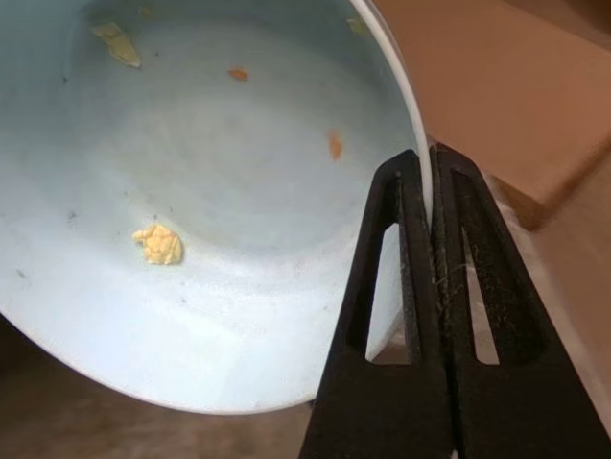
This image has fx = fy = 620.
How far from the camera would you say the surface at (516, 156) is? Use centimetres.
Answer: approx. 100.1cm
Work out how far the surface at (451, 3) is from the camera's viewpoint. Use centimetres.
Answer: approx. 128.8cm
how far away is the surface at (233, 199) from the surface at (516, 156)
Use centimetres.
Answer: approx. 88.8cm
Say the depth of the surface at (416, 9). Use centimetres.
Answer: approx. 127.8cm
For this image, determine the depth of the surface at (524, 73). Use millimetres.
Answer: approx. 1130mm
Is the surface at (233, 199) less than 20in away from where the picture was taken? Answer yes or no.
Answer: yes
